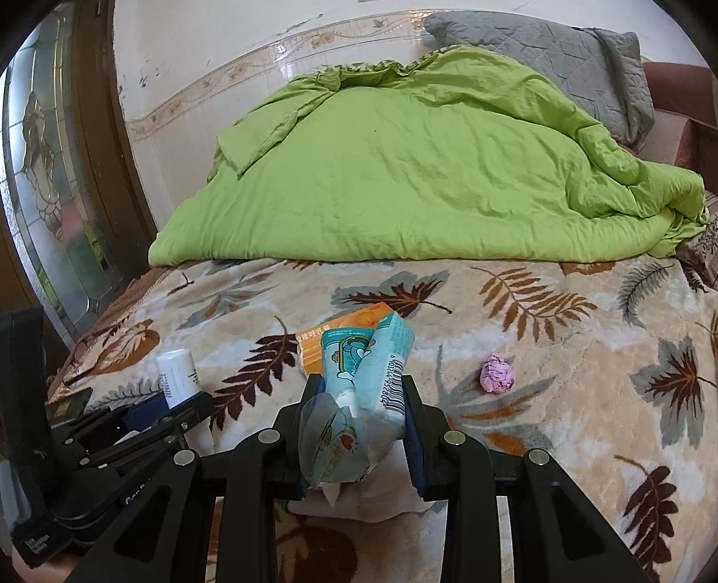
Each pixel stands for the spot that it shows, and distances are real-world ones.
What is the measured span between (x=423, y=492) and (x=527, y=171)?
21.31 inches

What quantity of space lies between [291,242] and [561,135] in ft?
1.920

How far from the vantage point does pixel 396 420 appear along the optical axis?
8.6 centimetres

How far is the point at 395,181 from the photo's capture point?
0.461 metres

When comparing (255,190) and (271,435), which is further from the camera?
(255,190)

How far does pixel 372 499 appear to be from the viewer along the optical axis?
122mm

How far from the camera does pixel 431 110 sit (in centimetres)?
51.1

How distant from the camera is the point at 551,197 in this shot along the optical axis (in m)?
0.413

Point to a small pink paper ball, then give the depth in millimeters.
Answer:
(497, 373), 199 millimeters

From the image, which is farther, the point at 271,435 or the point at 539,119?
the point at 539,119

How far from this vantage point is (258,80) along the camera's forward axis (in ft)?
2.232

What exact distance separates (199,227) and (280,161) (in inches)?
8.24

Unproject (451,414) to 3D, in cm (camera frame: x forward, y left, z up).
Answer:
(19.7, -7.2, -9.4)

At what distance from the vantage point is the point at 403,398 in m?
0.095

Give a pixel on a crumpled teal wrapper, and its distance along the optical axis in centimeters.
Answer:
(368, 373), 10.0 centimeters

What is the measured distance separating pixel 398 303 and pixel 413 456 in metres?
0.267

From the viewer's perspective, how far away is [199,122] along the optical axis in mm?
770

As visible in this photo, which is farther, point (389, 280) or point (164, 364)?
point (389, 280)

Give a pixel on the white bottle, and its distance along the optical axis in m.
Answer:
(177, 370), 0.163 m

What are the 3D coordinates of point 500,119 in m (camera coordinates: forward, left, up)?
(0.452, -0.287, 0.356)

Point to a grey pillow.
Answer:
(549, 57)
